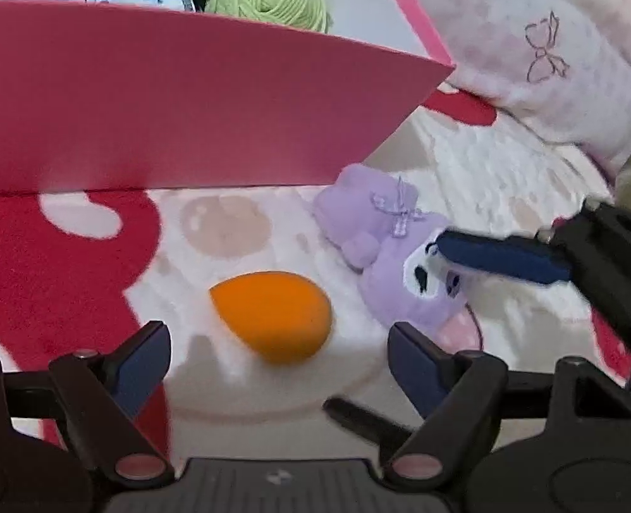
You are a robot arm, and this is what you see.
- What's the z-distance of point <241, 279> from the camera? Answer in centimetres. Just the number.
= 20
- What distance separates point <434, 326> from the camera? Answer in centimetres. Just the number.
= 24
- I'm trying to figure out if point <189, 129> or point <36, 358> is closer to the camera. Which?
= point <36, 358>
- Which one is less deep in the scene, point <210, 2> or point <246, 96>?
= point <246, 96>
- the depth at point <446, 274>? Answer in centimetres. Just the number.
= 24
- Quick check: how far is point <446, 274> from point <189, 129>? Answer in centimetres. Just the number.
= 15
